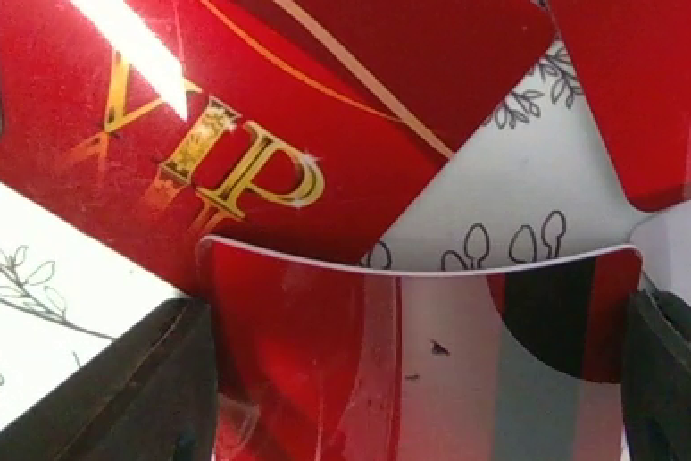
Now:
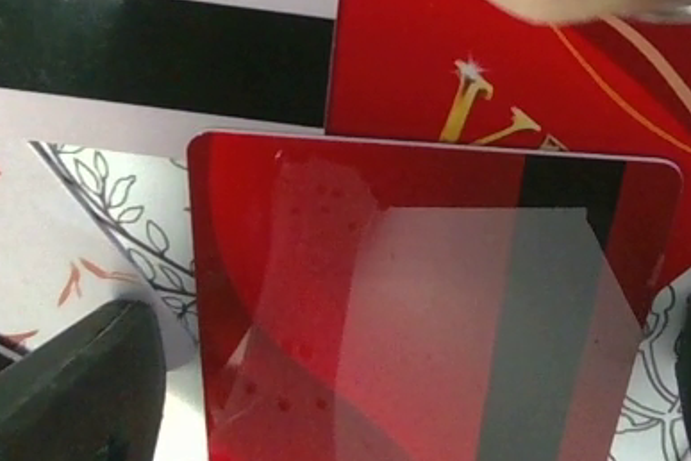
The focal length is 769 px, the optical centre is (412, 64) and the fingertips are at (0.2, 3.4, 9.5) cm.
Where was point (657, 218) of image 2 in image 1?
[344, 179]
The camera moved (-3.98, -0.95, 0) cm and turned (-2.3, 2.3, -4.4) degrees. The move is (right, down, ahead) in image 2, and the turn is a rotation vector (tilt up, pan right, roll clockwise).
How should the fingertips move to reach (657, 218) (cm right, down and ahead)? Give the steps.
In image 1: (344, 179)
Lens distortion: small
With the camera's turn undone = (344, 179) rotated by (2.3, -2.3, 4.4) degrees = (306, 141)
Shift in x = 306 − 657 = -351 px
Pixels from centre = 306 − 412 = -106 px
Depth = (focal length × move right − pixels from centre × move ahead) / shift = (769 × (-3.98) − (-106) × 0) / (-351) = (-3060.62 − 0) / (-351) = -3060.62 / (-351) = 8.7 cm
Right of the camera = (x − centre x) × depth / focal length = (657 − 412) × 8.7 / 769 = 2.8 cm
Down from the camera = (y − centre y) × depth / focal length = (218 − 64) × 8.7 / 769 = 1.7 cm
Offset = (right, down, depth) − fingertips = (2.8, 1.7, 8.7) − (0.2, 3.4, 9.5) = (2.6, -1.7, -0.8) cm
Between the fingers? maybe
